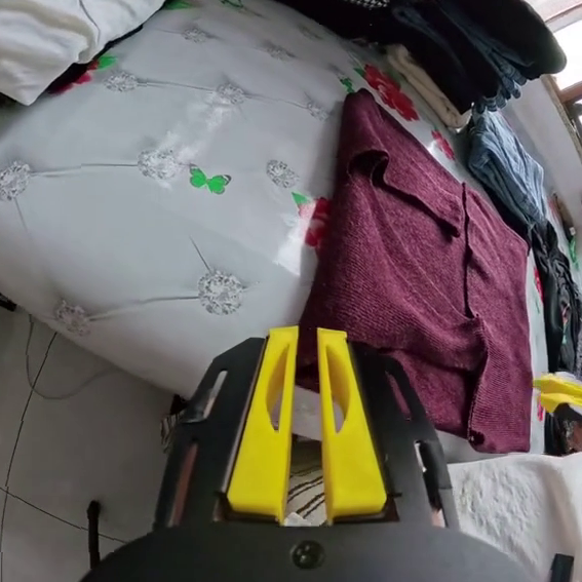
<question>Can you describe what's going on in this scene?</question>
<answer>A gripper with yellow fingers is positioned at the edge of a surface with a shiny, patterned white cover. A folded maroon knitted garment lies in front of it, with piles of dark and denim clothing further back. A tiled floor is visible at the lower left.</answer>
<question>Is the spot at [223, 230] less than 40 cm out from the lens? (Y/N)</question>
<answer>Y</answer>
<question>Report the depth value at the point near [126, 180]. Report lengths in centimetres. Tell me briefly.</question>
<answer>The depth of the point near [126, 180] is 24.6 cm.</answer>
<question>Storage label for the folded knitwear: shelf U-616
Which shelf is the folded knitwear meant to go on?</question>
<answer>Shelf U-616</answer>
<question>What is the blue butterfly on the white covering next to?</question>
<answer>The butterfly is green, and it's next to grey dandelion-like designs.</answer>
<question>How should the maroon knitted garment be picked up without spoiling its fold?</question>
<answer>Support it from underneath with both grippers and lift it slowly, keeping it level.</answer>
